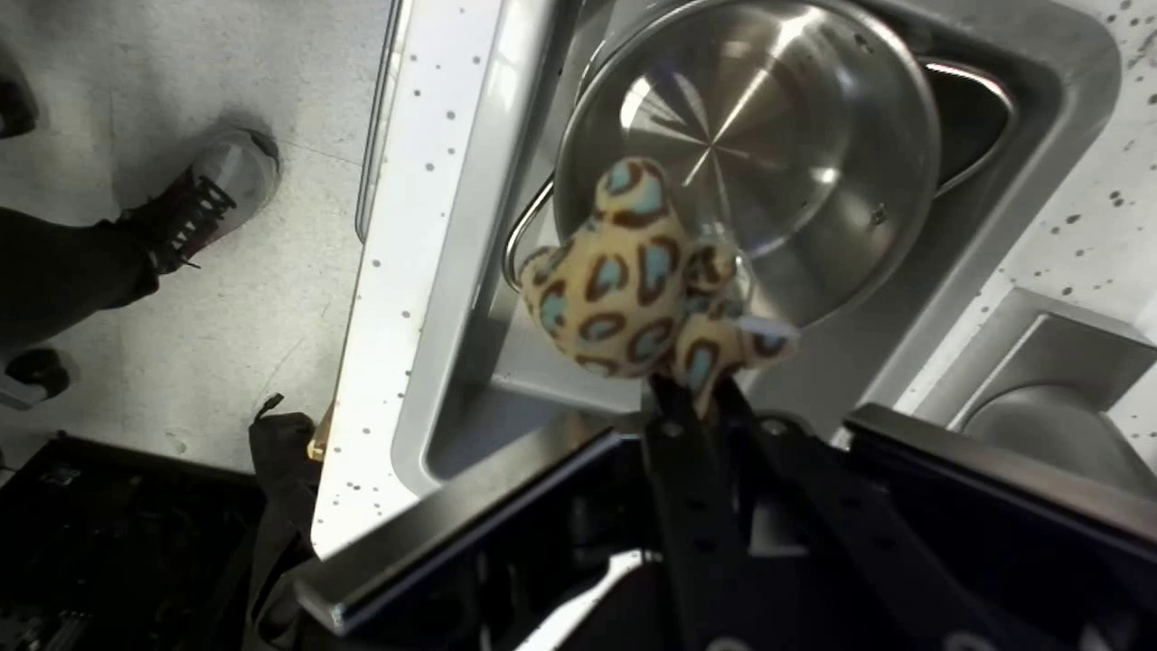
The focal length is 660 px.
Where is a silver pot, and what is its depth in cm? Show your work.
Position in the image: (777, 60)
Opposite edges: (566, 129), (936, 179)
Apparent size = sqrt((936 - 566)**2 + (179 - 129)**2) = 373 px
Physical size ~ 11.6 cm
Depth = focal length * physical size / apparent size = 660 * 11.6 / 373 = 20.5 cm
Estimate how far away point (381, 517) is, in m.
0.30
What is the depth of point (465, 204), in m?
0.21
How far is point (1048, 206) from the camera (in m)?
0.22
